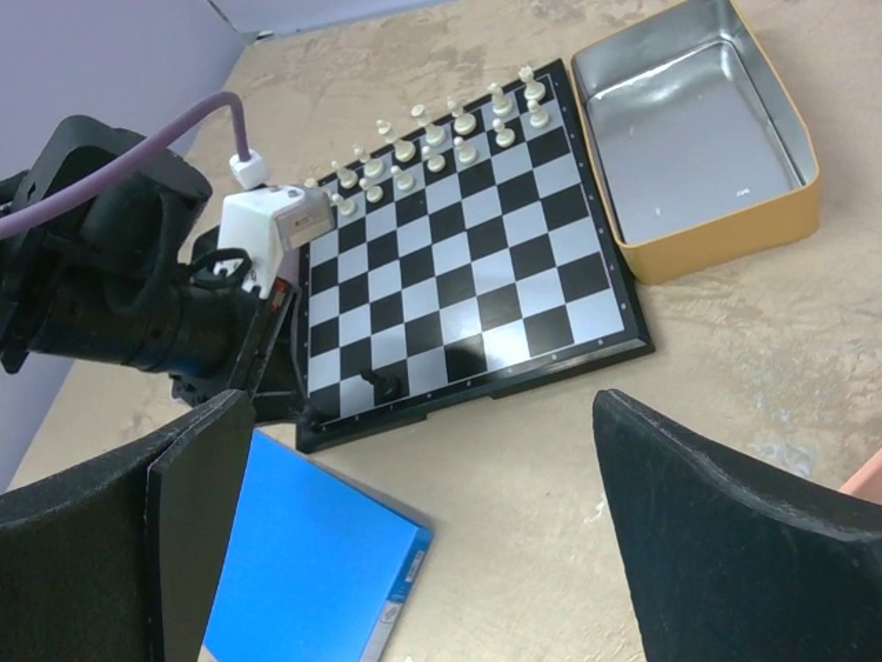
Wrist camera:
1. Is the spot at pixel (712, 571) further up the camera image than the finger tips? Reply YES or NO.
NO
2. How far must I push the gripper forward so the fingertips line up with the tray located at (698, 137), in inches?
11.8 in
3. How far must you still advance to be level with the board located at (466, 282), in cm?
24.0 cm
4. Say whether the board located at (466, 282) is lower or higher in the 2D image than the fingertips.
higher
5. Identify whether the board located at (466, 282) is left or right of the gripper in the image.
right
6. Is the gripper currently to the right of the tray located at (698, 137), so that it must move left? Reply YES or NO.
NO
